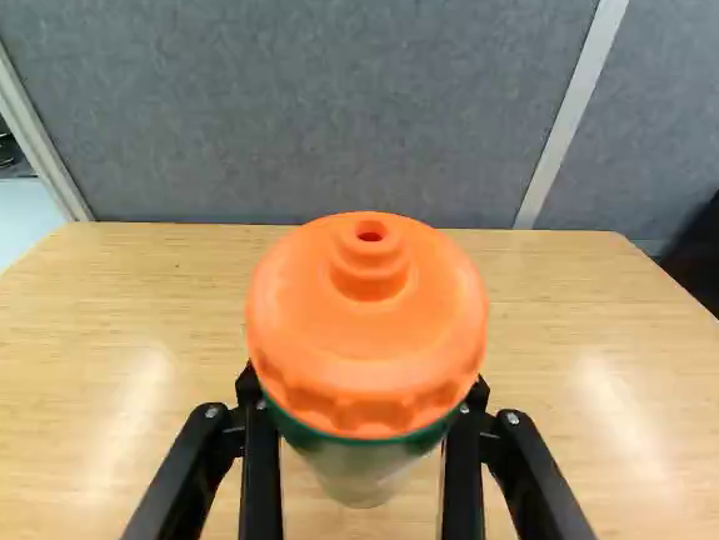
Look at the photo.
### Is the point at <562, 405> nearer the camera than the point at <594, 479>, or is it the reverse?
The point at <594, 479>.

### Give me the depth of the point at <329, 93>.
0.452 metres.

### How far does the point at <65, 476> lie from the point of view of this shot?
0.235 metres.

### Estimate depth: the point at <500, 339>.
0.365 metres.

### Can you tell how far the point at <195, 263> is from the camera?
0.465 metres.

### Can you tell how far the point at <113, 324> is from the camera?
0.365 metres.

